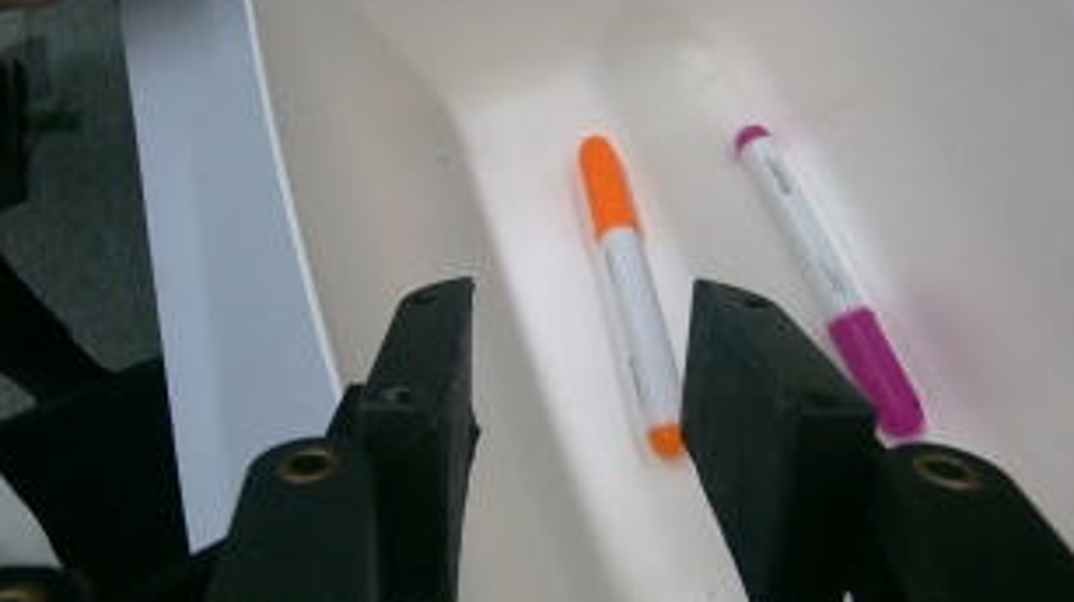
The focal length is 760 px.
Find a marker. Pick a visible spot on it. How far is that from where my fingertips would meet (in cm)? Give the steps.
Where the fingertips would meet: pixel (567, 328), depth ≈ 11.2 cm
Marker: pixel (606, 187), depth ≈ 30.6 cm
Forward = object depth - fingertip depth = 30.6 - 11.2 = 19.4 cm
Right of the fingertips ≈ 3.1 cm
Down from the fingertips ≈ -4.5 cm
Straight-line distance = sqrt(forward^2 + right^2 + down^2) = sqrt(19.4^2 + 3.1^2 + (-4.5)^2) = 20.2 cm
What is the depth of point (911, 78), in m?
0.239
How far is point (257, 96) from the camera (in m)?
0.377
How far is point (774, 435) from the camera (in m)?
0.076
